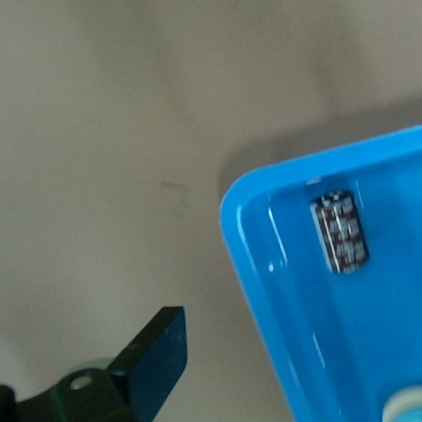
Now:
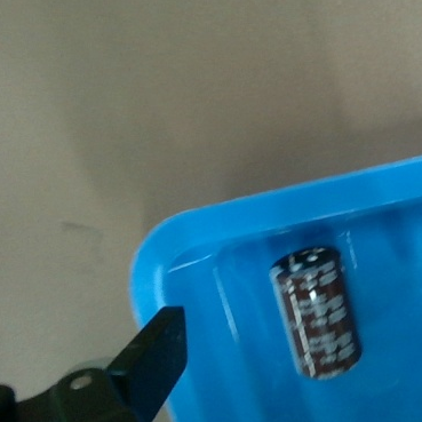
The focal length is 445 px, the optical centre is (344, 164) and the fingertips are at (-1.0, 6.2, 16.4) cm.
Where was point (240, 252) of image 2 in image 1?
[286, 196]
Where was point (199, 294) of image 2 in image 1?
[260, 225]
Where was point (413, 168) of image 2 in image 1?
[398, 137]
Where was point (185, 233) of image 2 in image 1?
[254, 184]
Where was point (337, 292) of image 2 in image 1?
[353, 217]
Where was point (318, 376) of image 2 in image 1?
[343, 270]
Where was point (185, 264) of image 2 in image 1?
[254, 204]
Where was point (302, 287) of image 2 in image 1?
[332, 215]
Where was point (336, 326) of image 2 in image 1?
[353, 239]
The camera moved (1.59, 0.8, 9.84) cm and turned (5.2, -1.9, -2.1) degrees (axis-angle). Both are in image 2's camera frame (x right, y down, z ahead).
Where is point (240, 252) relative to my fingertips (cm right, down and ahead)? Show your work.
In image 1: (286, 196)
Lens distortion: small
Corrected for the turn = (286, 196) rotated by (-5.2, 1.9, 2.1) degrees = (299, 235)
Disparity in x = 299 − 240 = 59 px
Pixels from centre = 299 − 344 = -45 px
Depth = (focal length × move right − pixels from centre × move ahead) ÷ disparity = (445 × 1.59 − (-45) × 9.84) ÷ 59 = (707.55 − (-442.8)) ÷ 59 = 1150.35 ÷ 59 = 19.5 cm
Right of the camera = (x − centre x) × depth ÷ focal length = (240 − 344) × 19.5 ÷ 445 = -4.6 cm
Down from the camera = (y − centre y) × depth ÷ focal length = (252 − 164) × 19.5 ÷ 445 = 3.9 cm
From the fingertips = (right, down, depth) − fingertips = (-4.6, 3.9, 19.5) − (-1.0, 6.2, 16.4) = (-3.6, -2.3, 3.1) cm
Would closing now pinch that exact spot? no
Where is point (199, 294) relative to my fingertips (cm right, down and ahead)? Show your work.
In image 1: (260, 225)
Lens distortion: small
Corrected for the turn = (260, 225) rotated by (-5.2, 1.9, 2.1) degrees = (271, 263)
Disparity in x = 271 − 199 = 72 px
Pixels from centre = 271 − 344 = -73 px
Depth = (focal length × move right − pixels from centre × move ahead) ÷ disparity = (445 × 1.59 − (-73) × 9.84) ÷ 72 = (707.55 − (-718.32)) ÷ 72 = 1425.87 ÷ 72 = 19.8 cm
Right of the camera = (x − centre x) × depth ÷ focal length = (199 − 344) × 19.8 ÷ 445 = -6.5 cm
Down from the camera = (y − centre y) × depth ÷ focal length = (294 − 164) × 19.8 ÷ 445 = 5.8 cm
From the fingertips = (right, down, depth) − fingertips = (-6.5, 5.8, 19.8) − (-1.0, 6.2, 16.4) = (-5.5, -0.4, 3.4) cm
Would closing now pinch that exact spot? no
